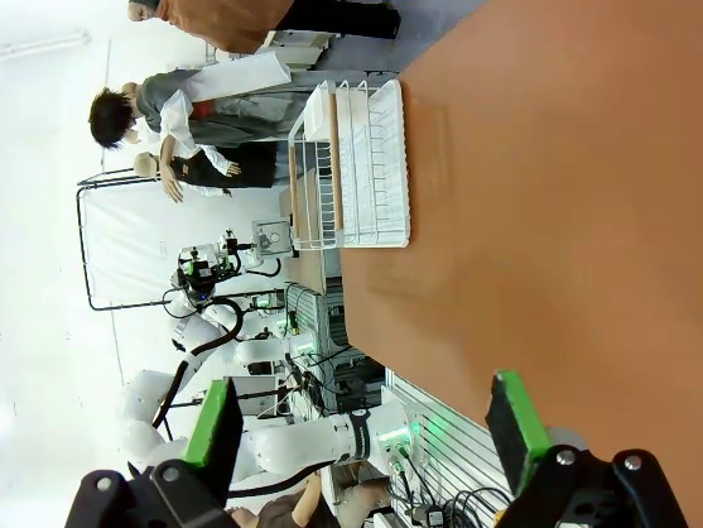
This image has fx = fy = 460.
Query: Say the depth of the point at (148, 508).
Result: Approximately 8.9 cm.
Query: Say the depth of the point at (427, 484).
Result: Approximately 102.6 cm.
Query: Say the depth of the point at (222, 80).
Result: Approximately 172.0 cm.
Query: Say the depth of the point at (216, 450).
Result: Approximately 11.1 cm.
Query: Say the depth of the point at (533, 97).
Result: Approximately 49.4 cm.
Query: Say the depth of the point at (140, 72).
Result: Approximately 288.2 cm.
